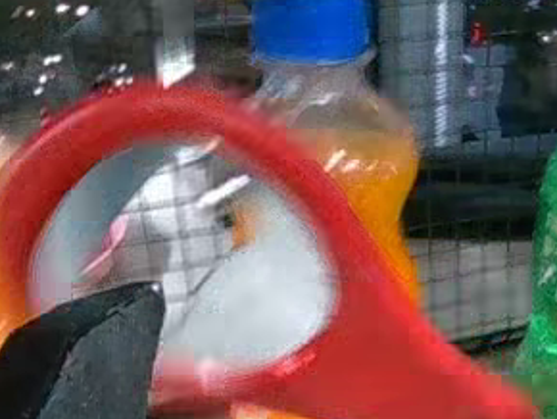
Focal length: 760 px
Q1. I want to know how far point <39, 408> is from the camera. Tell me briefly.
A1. The depth of point <39, 408> is 0.068 meters.

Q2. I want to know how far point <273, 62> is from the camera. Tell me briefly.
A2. The depth of point <273, 62> is 0.208 meters.

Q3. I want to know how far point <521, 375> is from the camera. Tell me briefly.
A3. The depth of point <521, 375> is 0.274 meters.

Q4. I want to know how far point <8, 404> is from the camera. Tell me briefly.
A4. The depth of point <8, 404> is 0.069 meters.

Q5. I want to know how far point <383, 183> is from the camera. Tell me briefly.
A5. The depth of point <383, 183> is 0.194 meters.

